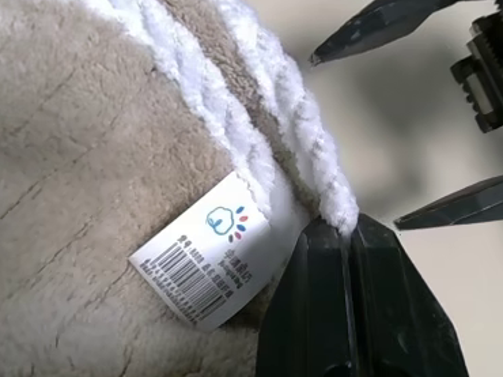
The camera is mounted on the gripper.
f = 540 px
the white label near (207, 267) camera range (inches)	5
